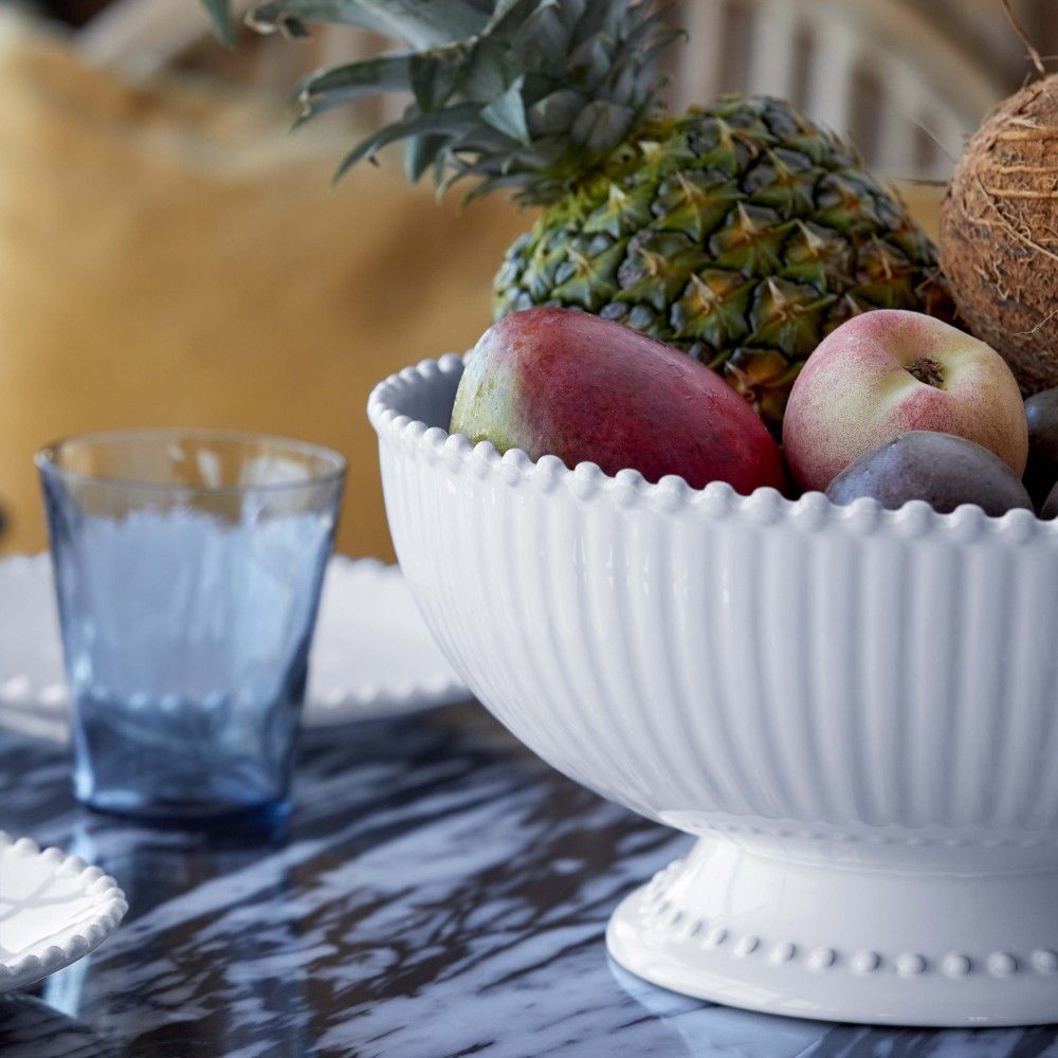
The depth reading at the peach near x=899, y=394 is 682 mm.
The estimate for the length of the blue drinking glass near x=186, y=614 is 123 mm.
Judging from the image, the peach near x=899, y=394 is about 62 mm long.
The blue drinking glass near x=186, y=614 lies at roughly 816 mm from the camera.
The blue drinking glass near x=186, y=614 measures 81 mm across.
